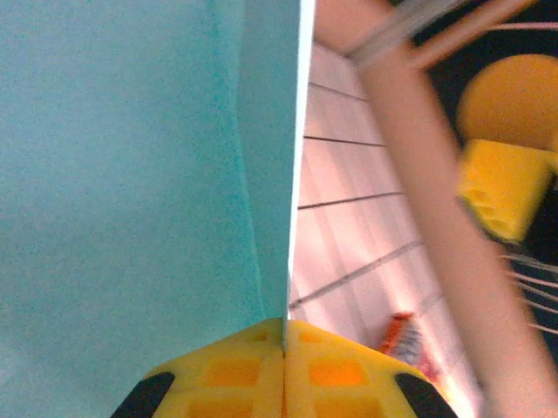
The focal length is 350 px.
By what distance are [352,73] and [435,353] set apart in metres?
0.55

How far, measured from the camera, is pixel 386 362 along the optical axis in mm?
67

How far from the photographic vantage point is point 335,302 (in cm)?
40.5

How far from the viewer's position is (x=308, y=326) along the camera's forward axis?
0.280ft

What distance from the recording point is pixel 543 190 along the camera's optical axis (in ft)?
0.65

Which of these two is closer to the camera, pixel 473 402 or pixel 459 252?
pixel 473 402

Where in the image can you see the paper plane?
(131, 157)

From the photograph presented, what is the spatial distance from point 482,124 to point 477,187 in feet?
1.78

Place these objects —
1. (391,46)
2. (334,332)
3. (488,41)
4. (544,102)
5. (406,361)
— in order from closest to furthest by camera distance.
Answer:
(334,332) < (406,361) < (544,102) < (488,41) < (391,46)

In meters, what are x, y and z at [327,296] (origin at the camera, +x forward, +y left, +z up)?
(0.398, -0.058, -0.099)

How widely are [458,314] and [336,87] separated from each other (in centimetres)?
50.4

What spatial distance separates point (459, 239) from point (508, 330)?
18.6cm

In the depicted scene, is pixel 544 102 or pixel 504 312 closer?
pixel 544 102

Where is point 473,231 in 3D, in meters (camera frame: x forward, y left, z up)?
(0.659, -0.378, -0.039)

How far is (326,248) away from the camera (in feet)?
1.41

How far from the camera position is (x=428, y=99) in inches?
27.18

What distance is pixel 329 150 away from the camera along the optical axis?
0.52m

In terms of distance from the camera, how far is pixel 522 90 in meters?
0.60
